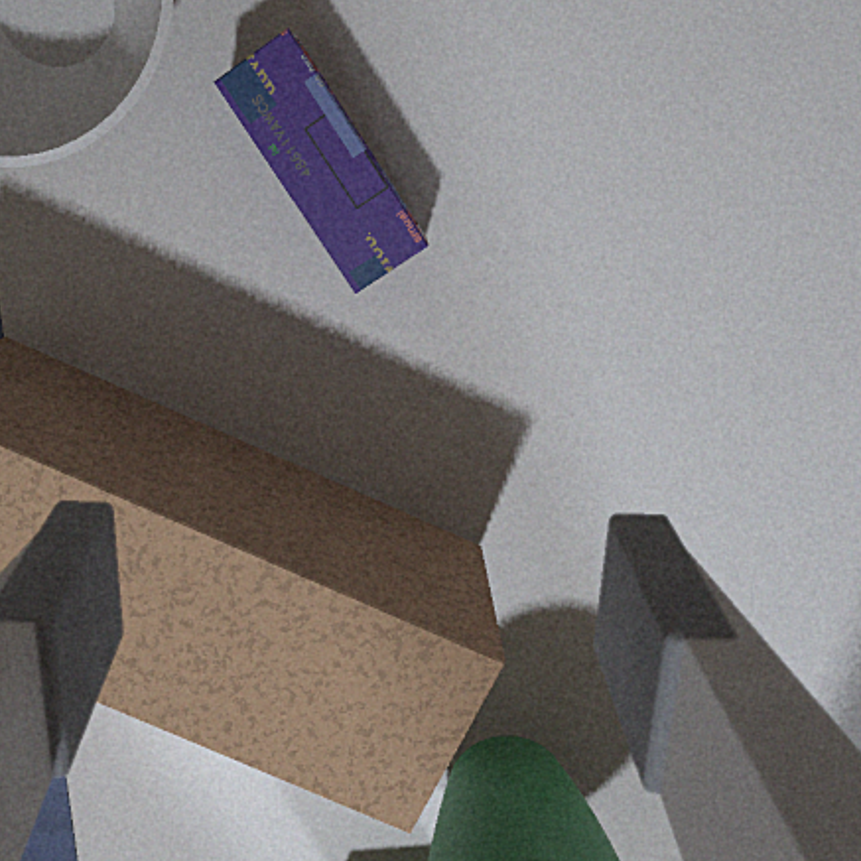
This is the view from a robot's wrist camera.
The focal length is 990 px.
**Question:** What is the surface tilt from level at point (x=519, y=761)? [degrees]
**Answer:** 78°

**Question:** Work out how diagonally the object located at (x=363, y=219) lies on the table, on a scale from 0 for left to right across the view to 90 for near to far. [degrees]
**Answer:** 57°

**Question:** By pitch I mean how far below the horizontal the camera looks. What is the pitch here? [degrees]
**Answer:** 73°

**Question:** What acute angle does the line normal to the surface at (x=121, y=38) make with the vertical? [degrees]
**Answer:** 56°

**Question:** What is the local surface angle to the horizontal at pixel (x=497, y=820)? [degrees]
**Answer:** 84°

